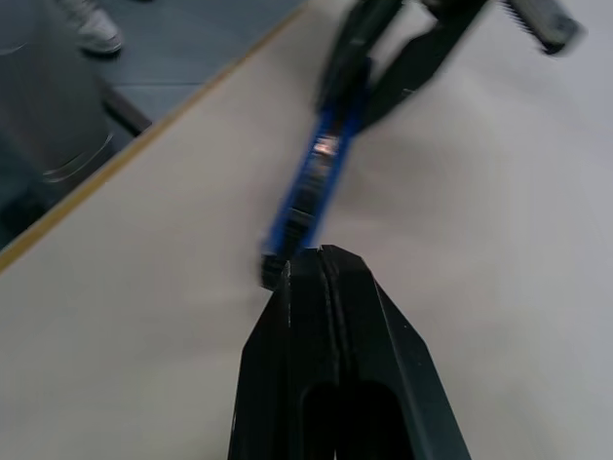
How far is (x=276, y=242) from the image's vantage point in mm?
131

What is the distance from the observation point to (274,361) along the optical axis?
0.063 meters

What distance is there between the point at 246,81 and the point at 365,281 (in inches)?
4.57

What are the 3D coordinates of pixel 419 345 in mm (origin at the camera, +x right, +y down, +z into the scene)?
(20, 20, 67)

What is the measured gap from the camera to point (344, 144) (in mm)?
150

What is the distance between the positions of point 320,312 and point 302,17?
0.534 feet

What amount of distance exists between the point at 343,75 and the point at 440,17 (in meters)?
0.044

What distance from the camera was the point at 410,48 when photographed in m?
0.149

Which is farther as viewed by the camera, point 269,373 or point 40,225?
point 40,225

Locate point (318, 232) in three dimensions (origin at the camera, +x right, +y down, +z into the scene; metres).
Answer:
(0.004, 0.001, 0.148)

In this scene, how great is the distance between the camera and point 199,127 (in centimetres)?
14.5

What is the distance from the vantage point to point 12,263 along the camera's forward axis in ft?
0.320

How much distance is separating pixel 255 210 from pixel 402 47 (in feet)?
0.288

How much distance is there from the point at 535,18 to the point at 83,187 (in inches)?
6.52

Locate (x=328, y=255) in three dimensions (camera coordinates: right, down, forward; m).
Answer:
(0.005, 0.006, 0.084)

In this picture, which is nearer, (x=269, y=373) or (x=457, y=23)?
(x=269, y=373)

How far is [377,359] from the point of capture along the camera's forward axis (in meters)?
0.060

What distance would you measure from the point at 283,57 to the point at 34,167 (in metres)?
0.263

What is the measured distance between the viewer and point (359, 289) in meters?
0.072

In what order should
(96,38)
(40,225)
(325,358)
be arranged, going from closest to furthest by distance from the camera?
(325,358)
(40,225)
(96,38)

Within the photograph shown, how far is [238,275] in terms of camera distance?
0.132 metres

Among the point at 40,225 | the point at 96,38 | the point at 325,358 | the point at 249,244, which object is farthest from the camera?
the point at 96,38

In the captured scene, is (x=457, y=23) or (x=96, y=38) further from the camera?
(x=96, y=38)
